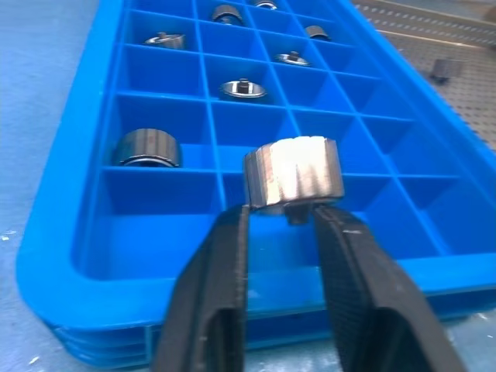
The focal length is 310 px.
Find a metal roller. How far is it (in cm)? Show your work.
Location: (294, 172)
Edge pixels: (245, 189), (340, 173)
Size in pixels = √((340 − 245)² + (189 − 173)²) = 96 px
Real size ≈ 3.2 cm
Depth = focal length × real size / size in pixels = 310 × 3.2 / 96 = 10.3 cm
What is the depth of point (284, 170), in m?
0.097
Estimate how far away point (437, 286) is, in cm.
10.6
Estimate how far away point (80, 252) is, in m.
0.089
